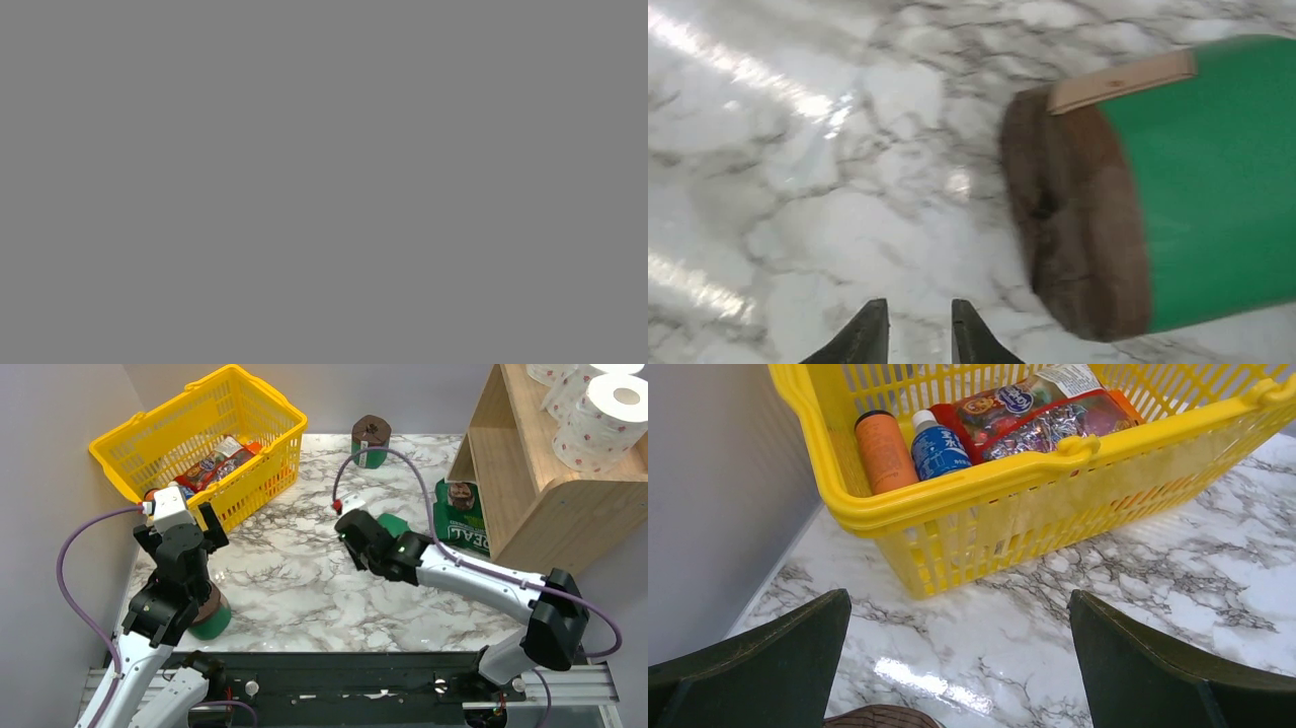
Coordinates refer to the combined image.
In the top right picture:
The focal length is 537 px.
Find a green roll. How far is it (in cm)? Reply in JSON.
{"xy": [1236, 174], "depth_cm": 18.8}
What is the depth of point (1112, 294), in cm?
19.7
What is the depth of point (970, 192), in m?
0.278
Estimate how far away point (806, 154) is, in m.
0.263
